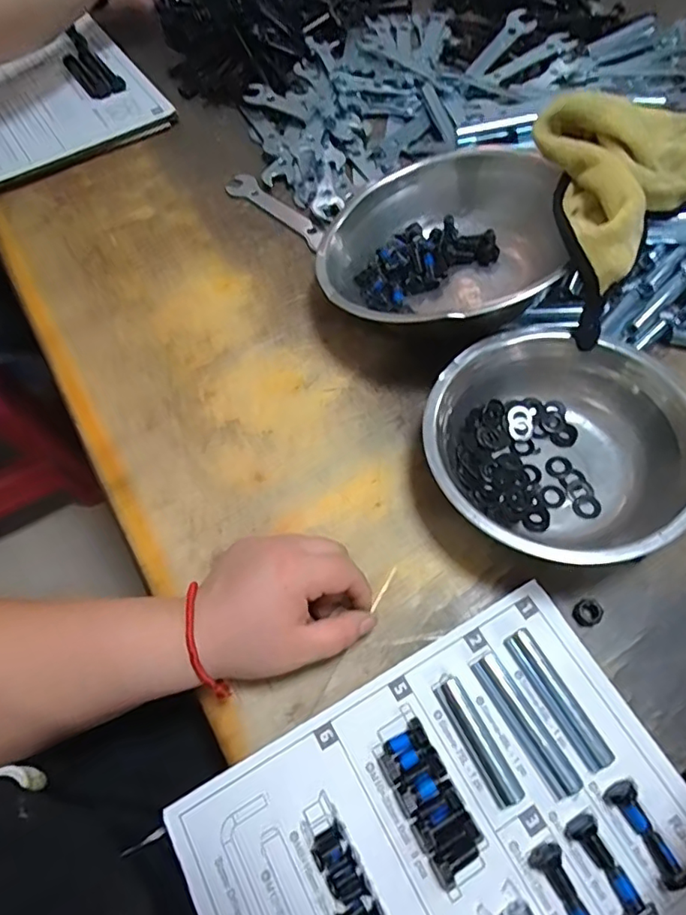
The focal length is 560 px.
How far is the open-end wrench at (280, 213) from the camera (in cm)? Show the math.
Edges: (231, 179), (321, 240)
True size across the line of sight ≈ 11.3 cm
Apparent size = sqrt((321 - 231)^2 + (240 - 179)^2) = 109 px
Depth = focal length * true size / apparent size = 560 * 11.3 / 109 = 58.1 cm
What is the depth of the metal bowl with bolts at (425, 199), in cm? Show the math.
Edges: (314, 261), (569, 261)
True size across the line of sight ≈ 22.1 cm
Apparent size = 569 - 314 = 255 px
Depth = focal length * true size / apparent size = 560 * 22.1 / 255 = 48.5 cm
